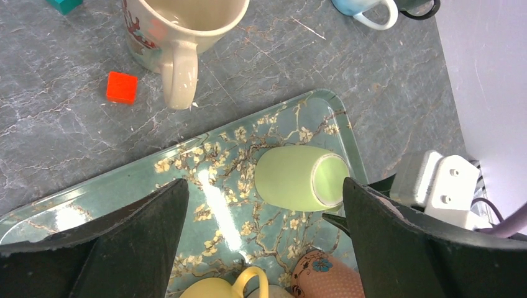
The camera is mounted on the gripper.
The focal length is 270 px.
Q: Is the orange block at column 121, row 88 past the 40 cm mark from the gripper's fingertips when measured in a straight line? (yes/no)
A: No
Q: is the robot's gripper to the right of the green mug at column 301, row 172? (yes/no)
A: No
Q: gripper left of the yellow mug at column 213, row 285? (yes/no)
A: No
Q: Direction in the image for moving the green mug at column 301, row 172 to the orange block at column 121, row 88? Answer up or down.
A: up
